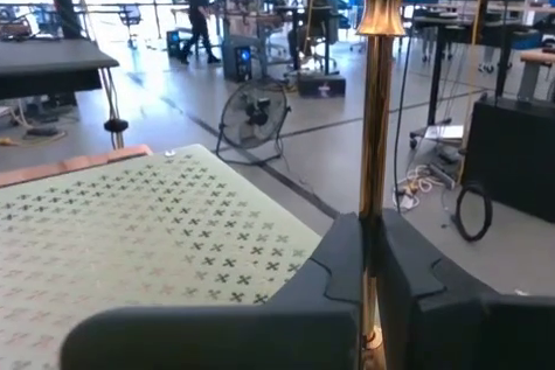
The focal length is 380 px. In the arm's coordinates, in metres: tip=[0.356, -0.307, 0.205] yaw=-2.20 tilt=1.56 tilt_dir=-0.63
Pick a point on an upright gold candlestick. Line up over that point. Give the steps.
Upright gold candlestick: pixel (373, 89)
Spot straight below the gripper: (364, 226)
Gap right in the image: about 0.000 m
Gap up in the image: about -0.003 m
Image right, in the arm's axes = (cos(yaw), sin(yaw)) = (cos(-2.20), sin(-2.20)) = (-0.589, -0.808)
Image up, in the arm's axes = (-sin(yaw), cos(yaw)) = (0.808, -0.589)
Move = gap right * image right + gap up * image up = 0.000 * (-0.589, -0.808) + (-0.003) * (0.808, -0.589) = (-0.002, 0.002) m
Goal = tip + move = (0.356, -0.307) + (-0.002, 0.002) = (0.354, -0.305) m
Distance to move = sqrt((-0.002)^2 + 0.002^2) = 0.003 m
Lined up before the move (within 0.02 m)? 0.003 < 0.02, so yes
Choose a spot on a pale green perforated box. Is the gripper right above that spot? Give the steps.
Pale green perforated box: pixel (109, 241)
Spot straight below the gripper: (364, 226)
Gap right in the image: about -0.135 m
Gap up in the image: about 0.092 m (measured in the arm's xy plane; from this camera angle, the point appears below the landing spot)
Image right, in the arm's axes = (cos(yaw), sin(yaw)) = (cos(-2.20), sin(-2.20)) = (-0.589, -0.808)
Image up, in the arm's axes = (-sin(yaw), cos(yaw)) = (0.808, -0.589)
Move = gap right * image right + gap up * image up = -0.135 * (-0.589, -0.808) + 0.092 * (0.808, -0.589) = (0.154, 0.055) m
Goal = tip + move = (0.356, -0.307) + (0.154, 0.055) = (0.510, -0.252) m
Distance to move = sqrt(0.154^2 + 0.055^2) = 0.164 m
Lined up (within 0.02 m)? 0.164 >= 0.02, so no
